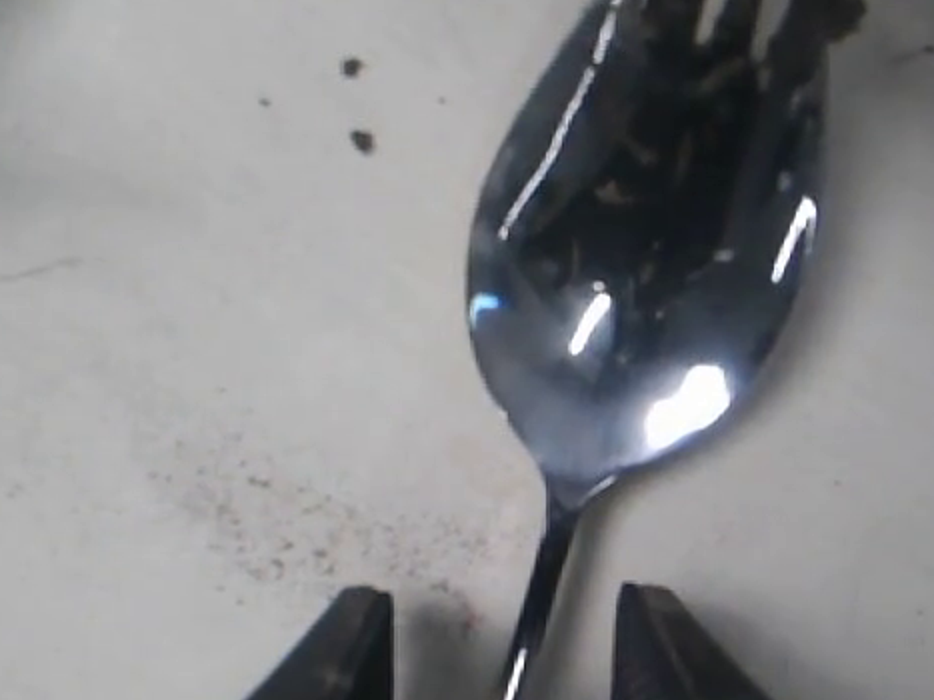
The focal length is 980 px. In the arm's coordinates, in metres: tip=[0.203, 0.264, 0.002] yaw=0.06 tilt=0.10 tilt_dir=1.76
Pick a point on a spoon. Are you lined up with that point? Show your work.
Spoon: at (645, 221)
Where the gripper would land: (506, 625)
Error right in the picture ≈ 0.015 m
Error up in the picture ≈ 0.053 m
Picture right, in the arm's axes = (cos(yaw), sin(yaw)) = (cos(0.06), sin(0.06)) = (0.998, 0.060)
Picture up, in the arm's axes = (-sin(yaw), cos(yaw)) = (-0.060, 0.998)
Move = error right × picture right + error up × picture up = 0.015 × (0.998, 0.060) + 0.053 × (-0.060, 0.998) = (0.012, 0.054) m
Goal = tip + move = (0.203, 0.264) + (0.012, 0.054) = (0.215, 0.318) m
Distance to move = √(0.012² + 0.054²) = 0.055 m
Lined up (within 0.02 m)? 0.055 ≥ 0.02, so no
